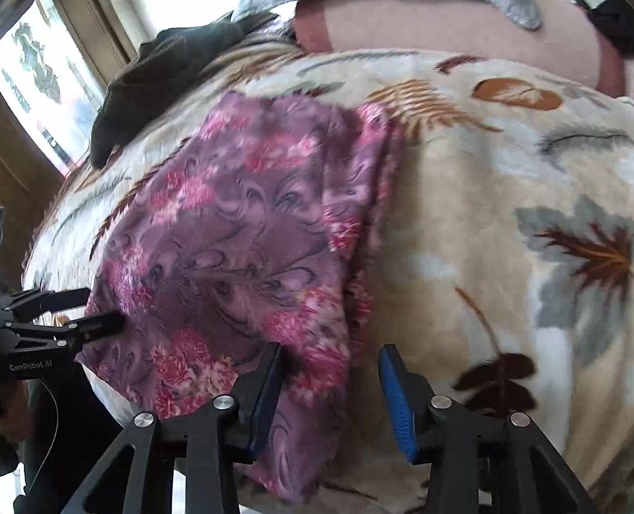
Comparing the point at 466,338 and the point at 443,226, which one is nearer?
the point at 466,338

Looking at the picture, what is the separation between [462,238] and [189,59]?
67.1 cm

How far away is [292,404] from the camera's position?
106mm

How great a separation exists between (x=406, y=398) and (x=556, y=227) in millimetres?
167

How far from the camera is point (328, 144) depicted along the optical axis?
207mm

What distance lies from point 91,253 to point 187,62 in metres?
0.500

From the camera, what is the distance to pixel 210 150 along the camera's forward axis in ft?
0.747

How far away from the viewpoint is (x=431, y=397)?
7.5 centimetres

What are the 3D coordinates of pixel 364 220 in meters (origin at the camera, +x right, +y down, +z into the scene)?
(0.028, -0.022, 0.163)

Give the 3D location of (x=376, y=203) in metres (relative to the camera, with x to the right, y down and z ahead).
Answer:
(0.038, -0.035, 0.173)

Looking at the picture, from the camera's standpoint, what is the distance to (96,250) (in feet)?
0.785

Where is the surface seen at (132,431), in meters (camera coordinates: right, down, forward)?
(-0.053, 0.048, 0.054)

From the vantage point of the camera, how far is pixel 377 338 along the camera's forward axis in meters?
0.137

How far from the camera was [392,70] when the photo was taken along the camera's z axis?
1.114ft

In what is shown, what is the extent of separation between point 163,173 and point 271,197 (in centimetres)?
13.1

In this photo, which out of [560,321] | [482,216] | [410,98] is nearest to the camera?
[560,321]

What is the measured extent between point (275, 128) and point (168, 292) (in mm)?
167

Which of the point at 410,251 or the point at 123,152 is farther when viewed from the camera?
the point at 123,152

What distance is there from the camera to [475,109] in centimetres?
24.8

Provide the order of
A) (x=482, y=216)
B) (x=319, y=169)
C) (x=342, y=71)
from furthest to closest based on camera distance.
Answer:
(x=342, y=71), (x=319, y=169), (x=482, y=216)

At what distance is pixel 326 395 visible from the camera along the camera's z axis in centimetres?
10.6

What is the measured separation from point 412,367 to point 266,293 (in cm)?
8.4
